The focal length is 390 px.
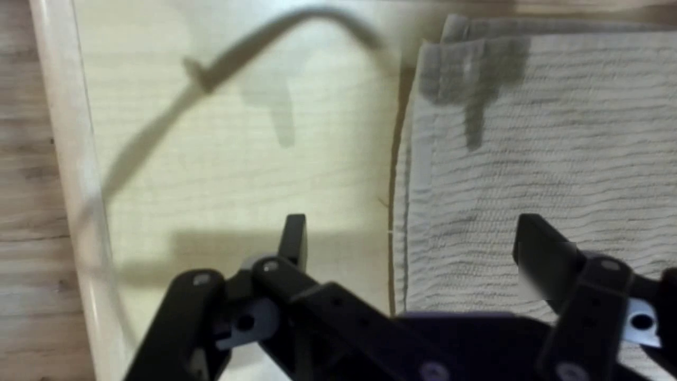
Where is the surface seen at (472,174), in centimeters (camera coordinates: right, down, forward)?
(6.8, -0.9, 20.1)

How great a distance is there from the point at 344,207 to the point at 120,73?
12.6 cm

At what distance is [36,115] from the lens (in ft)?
0.60

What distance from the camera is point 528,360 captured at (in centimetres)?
8.2

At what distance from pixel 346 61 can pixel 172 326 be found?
0.481ft

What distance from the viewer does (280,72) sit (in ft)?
0.62

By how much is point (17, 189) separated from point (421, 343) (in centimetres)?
21.0

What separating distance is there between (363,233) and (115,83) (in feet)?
0.47

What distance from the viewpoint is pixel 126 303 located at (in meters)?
0.21

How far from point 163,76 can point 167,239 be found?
0.08 metres

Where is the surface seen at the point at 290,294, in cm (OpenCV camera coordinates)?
(-1.3, 2.6, 9.9)

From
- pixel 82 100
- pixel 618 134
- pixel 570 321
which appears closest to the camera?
pixel 570 321

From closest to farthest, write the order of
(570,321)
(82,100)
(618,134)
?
1. (570,321)
2. (82,100)
3. (618,134)

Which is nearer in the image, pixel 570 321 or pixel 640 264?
pixel 570 321

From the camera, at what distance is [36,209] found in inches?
7.59

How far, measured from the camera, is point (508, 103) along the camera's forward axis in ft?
0.66

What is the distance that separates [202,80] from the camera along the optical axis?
18.6 cm

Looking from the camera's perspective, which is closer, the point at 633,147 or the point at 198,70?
the point at 198,70

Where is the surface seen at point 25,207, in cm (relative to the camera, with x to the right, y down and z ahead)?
(-15.6, 0.8, 19.2)

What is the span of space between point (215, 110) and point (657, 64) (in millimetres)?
227

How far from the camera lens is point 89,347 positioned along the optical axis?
8.37 inches

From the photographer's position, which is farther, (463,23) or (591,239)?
(591,239)

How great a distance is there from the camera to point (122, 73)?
0.18 m
